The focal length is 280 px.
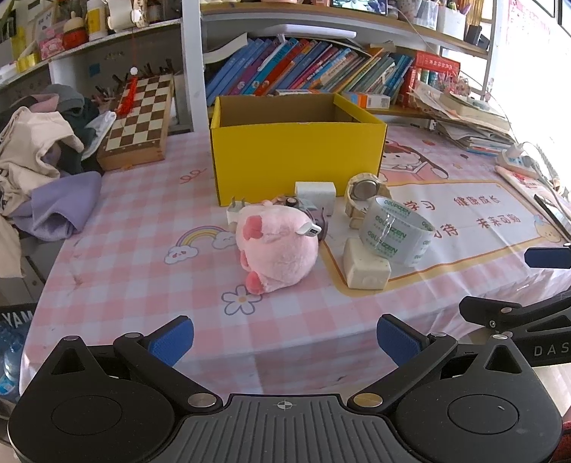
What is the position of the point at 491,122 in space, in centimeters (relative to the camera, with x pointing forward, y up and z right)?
(60.4, 32.2, 58.1)

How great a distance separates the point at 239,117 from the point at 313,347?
44.9 cm

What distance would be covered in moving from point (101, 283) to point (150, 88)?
1.717ft

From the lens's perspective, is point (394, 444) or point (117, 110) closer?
point (394, 444)

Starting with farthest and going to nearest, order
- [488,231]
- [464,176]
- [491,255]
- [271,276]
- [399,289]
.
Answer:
[464,176] → [488,231] → [491,255] → [399,289] → [271,276]

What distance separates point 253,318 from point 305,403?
209 millimetres

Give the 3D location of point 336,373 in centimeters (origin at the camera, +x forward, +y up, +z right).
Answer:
(27.7, -15.4, 5.6)

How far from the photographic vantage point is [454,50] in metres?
0.757

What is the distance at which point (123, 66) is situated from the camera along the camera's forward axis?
722 mm

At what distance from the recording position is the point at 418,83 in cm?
78.5

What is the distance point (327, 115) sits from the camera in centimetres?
54.4

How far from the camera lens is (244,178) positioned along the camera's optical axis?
0.379 meters

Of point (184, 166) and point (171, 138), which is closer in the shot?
point (184, 166)

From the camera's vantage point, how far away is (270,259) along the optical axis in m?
0.255

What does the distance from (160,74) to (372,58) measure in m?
0.598

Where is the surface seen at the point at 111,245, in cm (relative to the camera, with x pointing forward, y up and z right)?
(33.3, -1.6, -23.7)

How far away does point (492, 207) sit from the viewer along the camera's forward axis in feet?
1.432

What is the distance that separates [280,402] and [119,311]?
0.266m

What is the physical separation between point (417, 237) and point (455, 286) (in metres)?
0.091

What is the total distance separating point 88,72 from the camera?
687 millimetres

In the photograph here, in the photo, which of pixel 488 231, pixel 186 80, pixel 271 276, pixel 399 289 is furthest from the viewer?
pixel 186 80

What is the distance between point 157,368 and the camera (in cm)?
6.9
